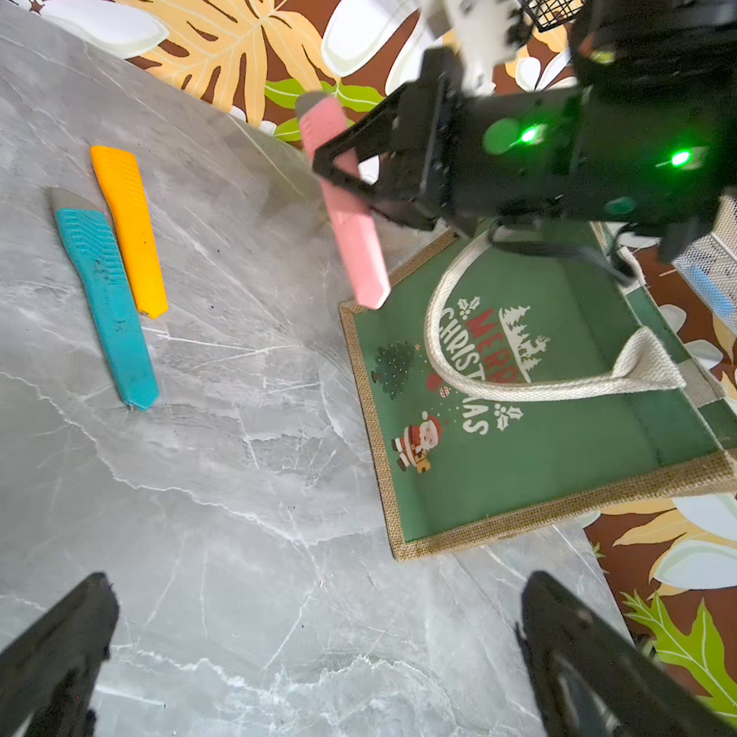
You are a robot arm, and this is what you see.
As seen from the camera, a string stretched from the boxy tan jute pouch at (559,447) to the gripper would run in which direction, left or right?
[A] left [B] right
A
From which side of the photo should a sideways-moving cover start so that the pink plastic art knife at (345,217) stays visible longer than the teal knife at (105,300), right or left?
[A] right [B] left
B
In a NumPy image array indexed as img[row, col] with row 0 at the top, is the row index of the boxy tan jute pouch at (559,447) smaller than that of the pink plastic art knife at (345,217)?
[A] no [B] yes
A
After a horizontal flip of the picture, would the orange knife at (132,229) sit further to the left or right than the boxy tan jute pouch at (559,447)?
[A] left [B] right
B
